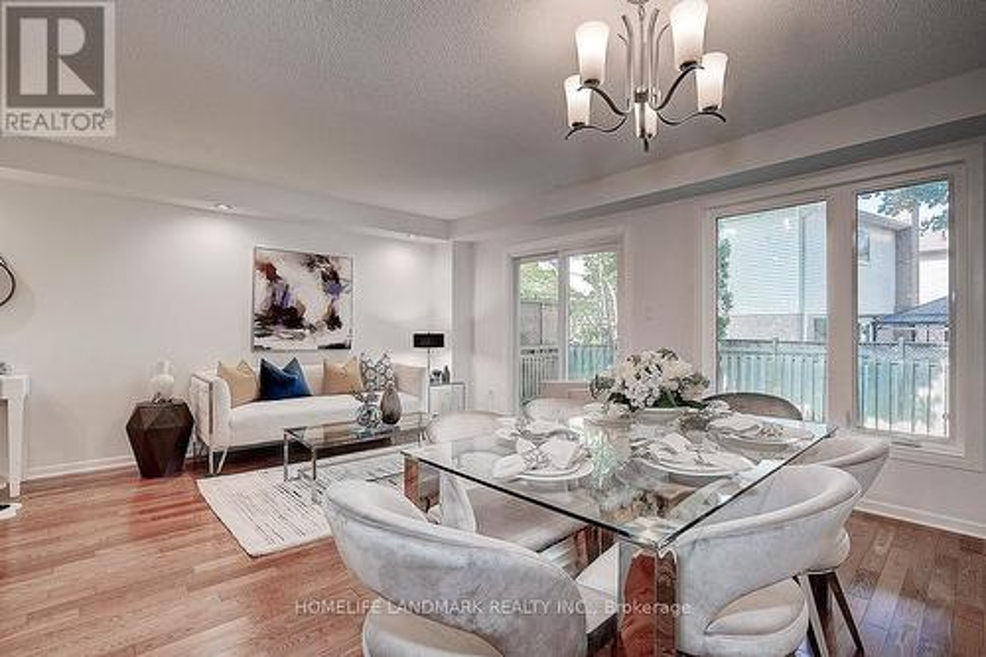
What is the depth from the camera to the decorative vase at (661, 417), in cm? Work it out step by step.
Opposite edges: (632, 414), (683, 414)
Physical size across the view ≈ 22.4 cm
Size in pixels = 683 − 632 = 51 px
Focal length ≈ 470 px
Depth = focal length × physical size / size in pixels = 470 × 22.4 / 51 = 206.4 cm
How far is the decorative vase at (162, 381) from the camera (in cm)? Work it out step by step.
Opposite edges: (162, 360), (162, 401)
Physical size across the view ≈ 33.5 cm
Size in pixels = 401 − 360 = 41 px
Depth = focal length × physical size / size in pixels = 470 × 33.5 / 41 = 384.0 cm
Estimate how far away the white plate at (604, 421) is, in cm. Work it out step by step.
Opposite edges: (584, 419), (631, 418)
Physical size across the view ≈ 21.2 cm
Size in pixels = √((631 − 584)² + (419 − 418)²) = 47 px
Depth = focal length × physical size / size in pixels = 470 × 21.2 / 47 = 212.0 cm
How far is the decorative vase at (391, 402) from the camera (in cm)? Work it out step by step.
Opposite edges: (387, 385), (393, 425)
Physical size across the view ≈ 32.1 cm
Size in pixels = √((393 − 387)² + (425 − 385)²) = 40 px
Depth = focal length × physical size / size in pixels = 470 × 32.1 / 40 = 377.2 cm
